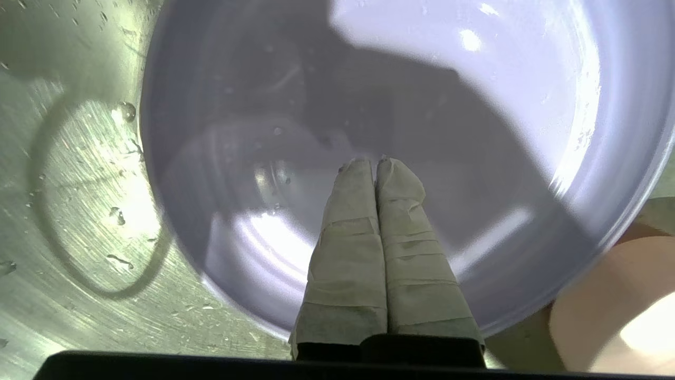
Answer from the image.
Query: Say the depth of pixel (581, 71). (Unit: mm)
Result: 152
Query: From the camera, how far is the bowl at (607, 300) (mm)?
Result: 168
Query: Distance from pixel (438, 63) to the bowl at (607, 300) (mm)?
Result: 145
